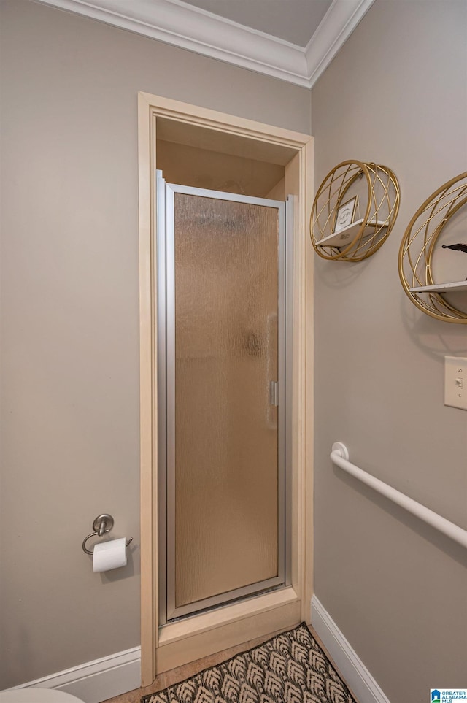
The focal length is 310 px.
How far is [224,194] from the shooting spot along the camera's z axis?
1285mm

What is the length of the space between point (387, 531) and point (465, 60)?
1287 mm

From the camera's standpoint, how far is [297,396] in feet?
4.50

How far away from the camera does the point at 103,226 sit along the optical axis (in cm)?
107

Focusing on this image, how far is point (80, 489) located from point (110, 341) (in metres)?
0.53

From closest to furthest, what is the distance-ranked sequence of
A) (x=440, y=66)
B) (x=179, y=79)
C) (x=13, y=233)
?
(x=440, y=66) → (x=13, y=233) → (x=179, y=79)

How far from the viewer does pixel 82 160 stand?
1.04m

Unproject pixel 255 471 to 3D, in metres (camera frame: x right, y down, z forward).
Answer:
(0.10, 0.55, 1.40)

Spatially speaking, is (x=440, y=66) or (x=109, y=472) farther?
(x=109, y=472)

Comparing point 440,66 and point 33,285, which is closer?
point 440,66

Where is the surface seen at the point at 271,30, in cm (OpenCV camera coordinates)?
(15, -124, 118)

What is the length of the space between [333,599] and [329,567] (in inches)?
4.5

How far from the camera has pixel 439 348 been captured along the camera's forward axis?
80 cm

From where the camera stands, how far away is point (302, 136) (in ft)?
4.29

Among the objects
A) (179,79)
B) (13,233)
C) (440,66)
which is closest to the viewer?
(440,66)

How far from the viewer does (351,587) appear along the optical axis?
1.14 metres

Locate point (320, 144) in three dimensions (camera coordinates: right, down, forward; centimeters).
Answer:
(36, -87, 128)

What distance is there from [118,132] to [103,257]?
0.44 meters

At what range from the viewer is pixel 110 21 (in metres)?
1.05

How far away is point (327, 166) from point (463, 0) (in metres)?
0.55

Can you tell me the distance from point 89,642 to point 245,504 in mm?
724

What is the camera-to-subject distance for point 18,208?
3.21ft

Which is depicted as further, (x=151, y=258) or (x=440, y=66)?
(x=151, y=258)
